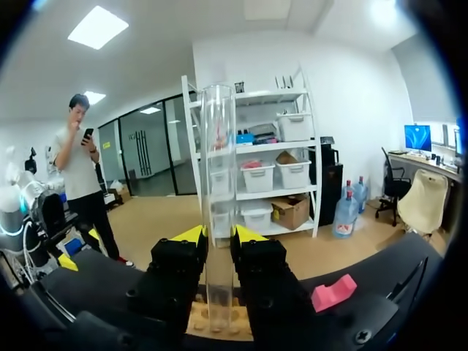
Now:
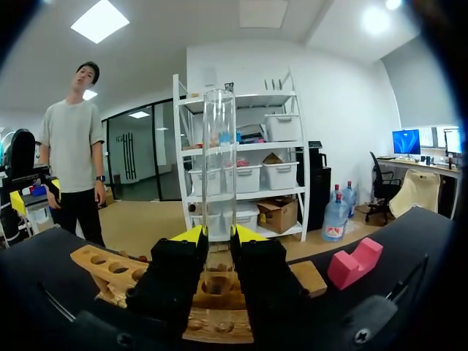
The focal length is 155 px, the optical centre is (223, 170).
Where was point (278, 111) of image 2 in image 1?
[290, 108]
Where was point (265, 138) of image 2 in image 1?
[277, 136]
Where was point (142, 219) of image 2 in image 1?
[160, 215]
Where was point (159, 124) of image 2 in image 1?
[170, 119]
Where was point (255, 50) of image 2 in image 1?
[263, 44]
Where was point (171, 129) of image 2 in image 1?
[183, 121]
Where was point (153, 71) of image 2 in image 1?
[161, 68]
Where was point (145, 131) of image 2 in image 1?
[157, 127]
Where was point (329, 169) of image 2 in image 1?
[341, 165]
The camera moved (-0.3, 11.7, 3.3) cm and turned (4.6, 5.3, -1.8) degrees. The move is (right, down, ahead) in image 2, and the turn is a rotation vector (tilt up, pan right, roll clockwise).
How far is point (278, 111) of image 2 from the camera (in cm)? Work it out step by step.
Match in image 1: (290, 108)
Lens distortion: too large to triangulate
Estimated depth ≈ 167.1 cm
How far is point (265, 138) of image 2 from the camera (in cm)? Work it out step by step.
Match in image 1: (277, 136)
Lens distortion: small
Without the rotation = (277, 136) rotated by (-4.6, -5.3, 1.8) degrees = (262, 151)
Shift in y = 151 − 138 = 13 px
Pixels from centre = 151 − 170 = -19 px
Depth = (focal length × move down − pixels from centre × move ahead) / shift = (155 × 11.7 − (-19) × 3.3) / 13 = (1813.5 − (-62.7)) / 13 = 1876.2 / 13 = 144.3 cm
